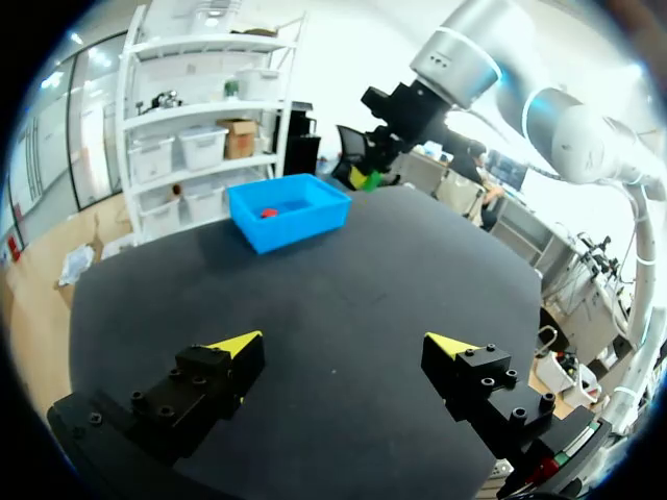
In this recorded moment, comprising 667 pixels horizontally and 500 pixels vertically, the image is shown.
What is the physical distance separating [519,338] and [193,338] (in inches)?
23.19

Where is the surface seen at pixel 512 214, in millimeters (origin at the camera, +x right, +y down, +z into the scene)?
(2066, -498, 2071)

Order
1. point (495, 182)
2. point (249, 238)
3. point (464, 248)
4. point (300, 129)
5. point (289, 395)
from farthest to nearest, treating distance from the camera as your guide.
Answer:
point (495, 182) > point (300, 129) > point (464, 248) > point (249, 238) > point (289, 395)

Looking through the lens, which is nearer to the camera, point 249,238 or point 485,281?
point 249,238

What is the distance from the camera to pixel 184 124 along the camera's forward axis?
109.9 cm

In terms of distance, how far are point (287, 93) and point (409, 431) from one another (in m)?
1.673

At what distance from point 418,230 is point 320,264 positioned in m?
0.329

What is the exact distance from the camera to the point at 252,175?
158.2 cm

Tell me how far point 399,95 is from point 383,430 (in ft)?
1.319

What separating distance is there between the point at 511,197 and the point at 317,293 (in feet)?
8.375

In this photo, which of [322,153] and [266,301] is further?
[322,153]

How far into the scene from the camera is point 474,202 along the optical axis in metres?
1.651

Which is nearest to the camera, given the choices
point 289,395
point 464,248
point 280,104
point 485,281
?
point 289,395

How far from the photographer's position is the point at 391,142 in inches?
10.00

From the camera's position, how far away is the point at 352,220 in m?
0.555

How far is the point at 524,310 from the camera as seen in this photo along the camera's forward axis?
1.331 ft

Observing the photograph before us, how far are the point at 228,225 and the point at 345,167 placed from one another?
1.577 metres

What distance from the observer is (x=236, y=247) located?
38.0 cm

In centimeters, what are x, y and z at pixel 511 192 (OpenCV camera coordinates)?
(198.9, -74.1, 196.6)

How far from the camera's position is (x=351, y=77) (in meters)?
1.800

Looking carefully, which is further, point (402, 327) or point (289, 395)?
point (402, 327)

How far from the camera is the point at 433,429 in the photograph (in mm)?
192

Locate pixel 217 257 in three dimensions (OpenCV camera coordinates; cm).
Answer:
(-22.4, 0.5, 34.8)
